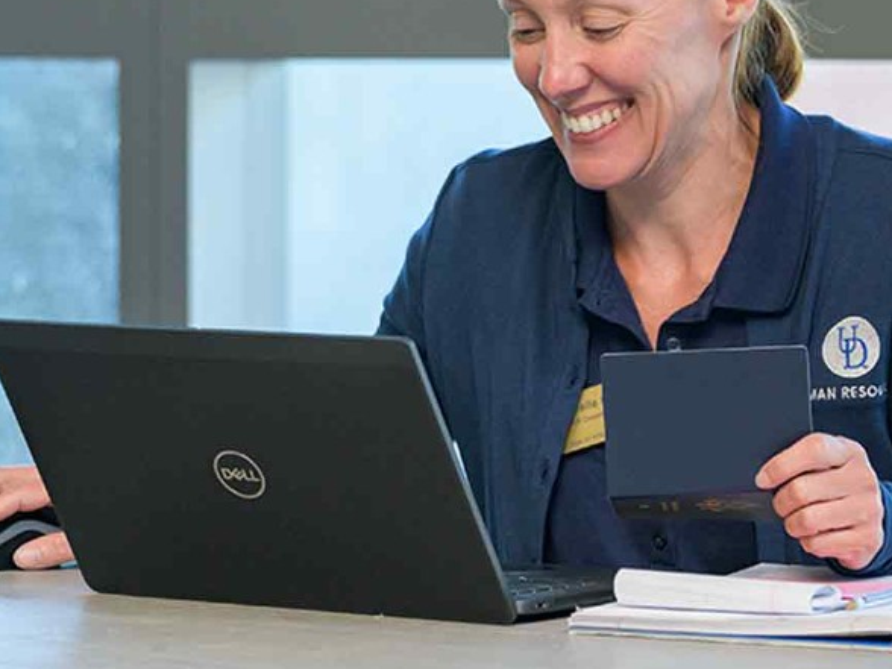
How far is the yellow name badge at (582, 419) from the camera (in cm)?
407.0
